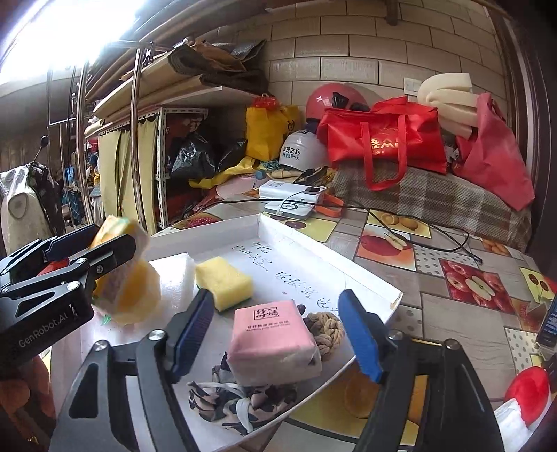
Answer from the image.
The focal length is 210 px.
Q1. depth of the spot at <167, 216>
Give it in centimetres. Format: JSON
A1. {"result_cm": 96.0}

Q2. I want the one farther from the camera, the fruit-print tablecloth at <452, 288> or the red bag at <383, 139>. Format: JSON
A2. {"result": "red bag"}

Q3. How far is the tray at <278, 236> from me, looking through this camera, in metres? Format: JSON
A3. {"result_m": 0.314}

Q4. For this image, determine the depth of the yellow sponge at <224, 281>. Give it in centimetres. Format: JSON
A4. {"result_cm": 20.3}

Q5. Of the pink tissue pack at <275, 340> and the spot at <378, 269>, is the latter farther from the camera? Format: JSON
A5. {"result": true}

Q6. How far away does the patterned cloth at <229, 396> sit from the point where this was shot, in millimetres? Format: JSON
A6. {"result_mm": 96}

